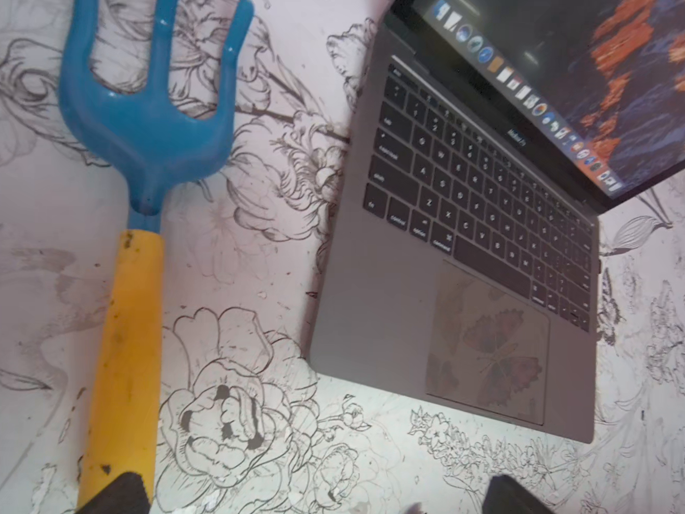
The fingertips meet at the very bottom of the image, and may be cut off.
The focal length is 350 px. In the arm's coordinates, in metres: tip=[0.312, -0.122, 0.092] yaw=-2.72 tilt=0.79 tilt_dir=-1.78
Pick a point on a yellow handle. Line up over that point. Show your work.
Yellow handle: at (128, 370)
Going straight down, the gripper lands at: (227, 433)
Error right in the image ≈ -0.045 m
Error up in the image ≈ 0.030 m
Image right, in the arm's axes = (cos(yaw), sin(yaw)) = (cos(-2.72), sin(-2.72)) = (-0.912, -0.409)
Image up, in the arm's axes = (-sin(yaw), cos(yaw)) = (0.409, -0.912)
Move = error right · image right + error up · image up = -0.045 · (-0.912, -0.409) + 0.030 · (0.409, -0.912) = (0.053, -0.009) m
New position = tip + move = (0.312, -0.122) + (0.053, -0.009) = (0.365, -0.131) m
Length of the move = √(0.053² + (-0.009)²) = 0.054 m
Lined up before the move (within 0.02 m)? 0.054 ≥ 0.02, so no
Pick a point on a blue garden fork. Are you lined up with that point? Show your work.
Blue garden fork: at (166, 149)
Going straight down, the gripper lands at: (227, 433)
Error right in the image ≈ -0.035 m
Error up in the image ≈ 0.120 m
Image right, in the arm's axes = (cos(yaw), sin(yaw)) = (cos(-2.72), sin(-2.72)) = (-0.912, -0.409)
Image up, in the arm's axes = (-sin(yaw), cos(yaw)) = (0.409, -0.912)
Move = error right · image right + error up · image up = -0.035 · (-0.912, -0.409) + 0.120 · (0.409, -0.912) = (0.081, -0.095) m
New position = tip + move = (0.312, -0.122) + (0.081, -0.095) = (0.393, -0.217) m
Length of the move = √(0.081² + (-0.095)²) = 0.125 m
Lined up (within 0.02 m)? 0.125 ≥ 0.02, so no
